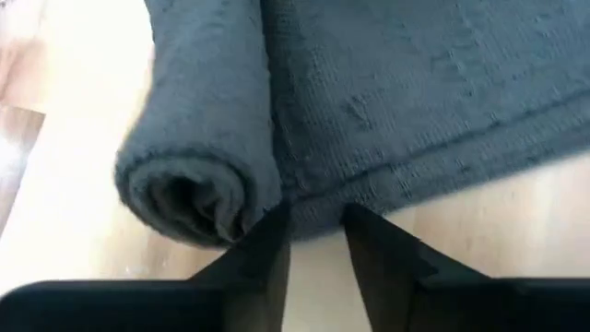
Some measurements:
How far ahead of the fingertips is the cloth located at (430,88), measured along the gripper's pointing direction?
The cloth located at (430,88) is 2.1 centimetres ahead.
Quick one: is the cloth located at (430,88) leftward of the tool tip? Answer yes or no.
No
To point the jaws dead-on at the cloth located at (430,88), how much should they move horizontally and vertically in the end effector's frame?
It's 4.1 centimetres to the right and 4.4 centimetres up in the gripper's frame.
